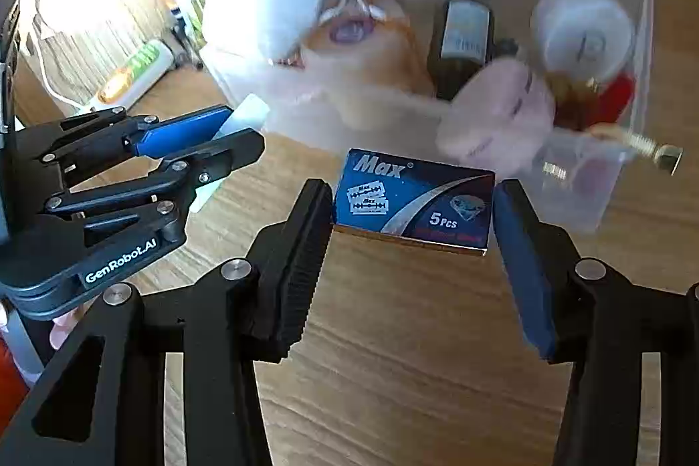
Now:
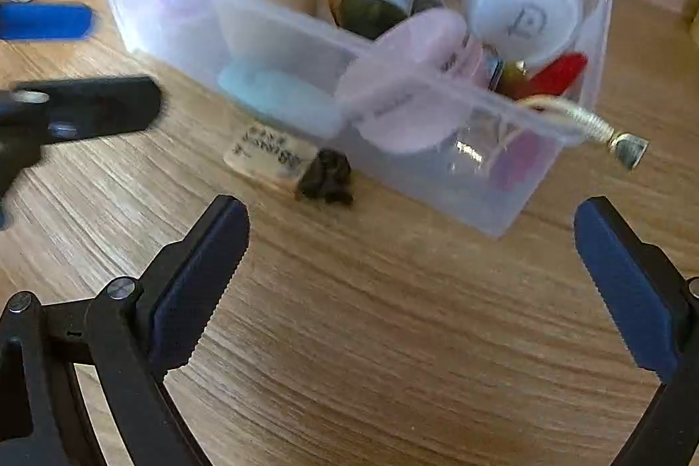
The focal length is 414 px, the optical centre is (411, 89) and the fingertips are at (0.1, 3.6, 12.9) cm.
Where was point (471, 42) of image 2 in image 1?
[534, 85]
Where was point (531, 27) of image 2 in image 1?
[594, 50]
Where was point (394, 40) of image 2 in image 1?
[472, 94]
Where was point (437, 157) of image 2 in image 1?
[529, 177]
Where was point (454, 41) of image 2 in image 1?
[519, 87]
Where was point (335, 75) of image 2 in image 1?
[435, 133]
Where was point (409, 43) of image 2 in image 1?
[484, 95]
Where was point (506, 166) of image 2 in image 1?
[585, 177]
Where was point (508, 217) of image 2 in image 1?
[597, 214]
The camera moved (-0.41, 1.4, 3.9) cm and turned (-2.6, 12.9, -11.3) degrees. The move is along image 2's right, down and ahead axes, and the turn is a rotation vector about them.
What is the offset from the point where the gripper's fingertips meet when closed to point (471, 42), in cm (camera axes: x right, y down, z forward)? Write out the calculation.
In image 1: (534, 85)
Lens distortion: small
Corrected for the turn = (534, 85) rotated by (2.6, -12.9, 11.3) degrees = (438, 81)
Disparity in y = 81 - 42 = 39 px
Pixels from centre = 81 - 89 = -8 px
Depth = (focal length * move down - pixels from centre * move ahead) / disparity = (414 * 1.4 - (-8) * 3.9) / 39 = (579.6 - (-31.2)) / 39 = 610.8 / 39 = 15.7 cm
Right of the camera = (x - centre x) * depth / focal length = (471 - 411) * 15.7 / 414 = 2.3 cm
Down from the camera = (y - centre y) * depth / focal length = (42 - 89) * 15.7 / 414 = -1.8 cm
Offset = (right, down, depth) - fingertips = (2.3, -1.8, 15.7) - (0.1, 3.6, 12.9) = (2.2, -5.4, 2.8) cm
Between the fingers? no
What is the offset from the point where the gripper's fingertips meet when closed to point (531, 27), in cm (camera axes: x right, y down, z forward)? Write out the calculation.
In image 1: (594, 50)
Lens distortion: too large to triangulate
Estimated depth ≈ 21.2 cm
Right of the camera ≈ 6.4 cm
Down from the camera ≈ -3.3 cm
Offset = (right, down, depth) - fingertips = (6.4, -3.3, 21.2) - (0.1, 3.6, 12.9) = (6.3, -6.9, 8.3) cm
Between the fingers? no
